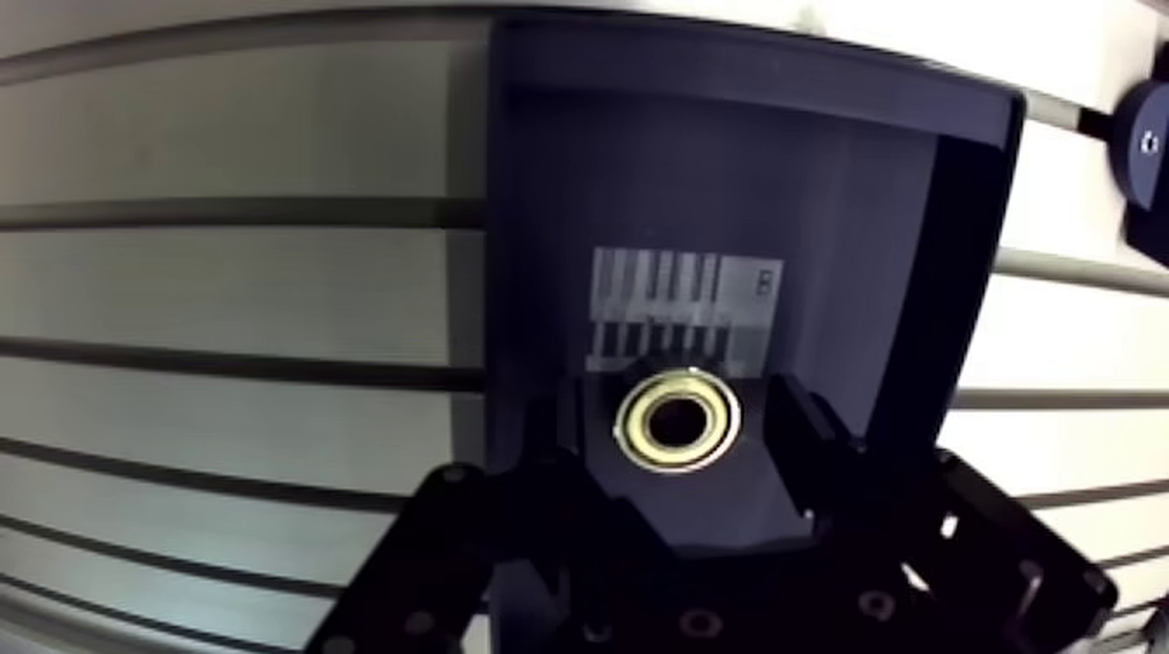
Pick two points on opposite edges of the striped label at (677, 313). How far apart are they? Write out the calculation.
Physical size ~ 5.0 cm
Opposite edges: (591, 309), (773, 318)
Size in the image = sqrt((773 - 591)**2 + (318 - 309)**2) = 182 px
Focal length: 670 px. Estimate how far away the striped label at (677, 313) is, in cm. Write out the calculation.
Depth = focal length * physical size / size in the image = 670 * 5.0 / 182 = 18.4 cm
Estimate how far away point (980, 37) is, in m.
0.145
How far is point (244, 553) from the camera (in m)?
0.228
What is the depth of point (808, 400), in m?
0.157
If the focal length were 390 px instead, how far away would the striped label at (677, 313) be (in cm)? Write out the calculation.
Depth = focal length * physical size / size in the image = 390 * 5.0 / 182 = 10.7 cm
